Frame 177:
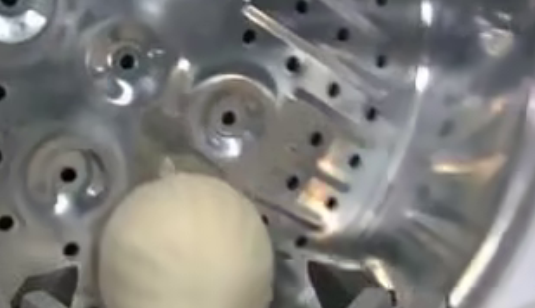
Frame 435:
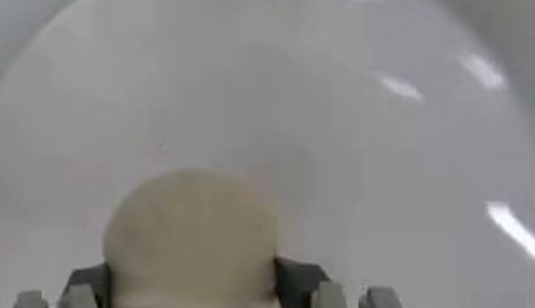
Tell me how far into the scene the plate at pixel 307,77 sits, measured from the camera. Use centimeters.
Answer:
30.7 cm.
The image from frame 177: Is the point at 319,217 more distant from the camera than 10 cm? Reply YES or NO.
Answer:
YES.
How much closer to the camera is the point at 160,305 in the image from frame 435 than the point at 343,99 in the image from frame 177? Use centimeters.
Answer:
5.9 cm.
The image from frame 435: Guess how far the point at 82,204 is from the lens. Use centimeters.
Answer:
27.4 cm.
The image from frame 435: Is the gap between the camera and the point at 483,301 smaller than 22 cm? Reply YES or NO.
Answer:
NO.
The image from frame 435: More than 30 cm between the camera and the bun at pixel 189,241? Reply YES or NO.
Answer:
NO.
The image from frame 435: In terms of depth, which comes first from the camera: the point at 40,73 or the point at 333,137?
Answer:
The point at 40,73.
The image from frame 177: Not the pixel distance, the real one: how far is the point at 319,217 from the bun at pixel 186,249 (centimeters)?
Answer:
8.2 cm.
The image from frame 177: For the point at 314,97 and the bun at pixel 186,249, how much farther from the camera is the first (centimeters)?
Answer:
4.5 cm.
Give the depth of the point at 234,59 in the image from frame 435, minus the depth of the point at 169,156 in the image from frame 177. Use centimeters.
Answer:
5.3 cm.
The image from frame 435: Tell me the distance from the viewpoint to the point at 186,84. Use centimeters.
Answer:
28.7 cm.
